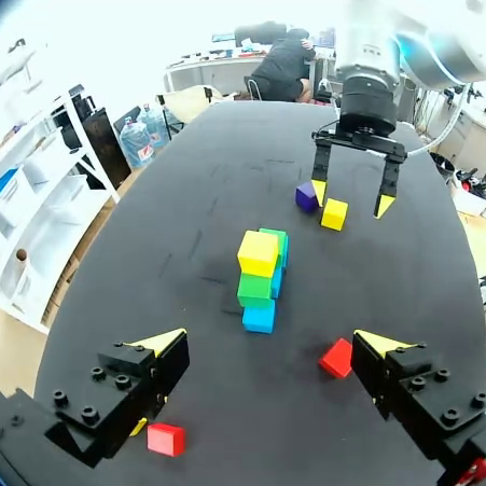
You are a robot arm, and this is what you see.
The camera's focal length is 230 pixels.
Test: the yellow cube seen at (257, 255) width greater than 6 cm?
No
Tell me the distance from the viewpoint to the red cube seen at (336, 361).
19.5 cm
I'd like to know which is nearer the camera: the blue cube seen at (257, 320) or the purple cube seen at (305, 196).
The blue cube
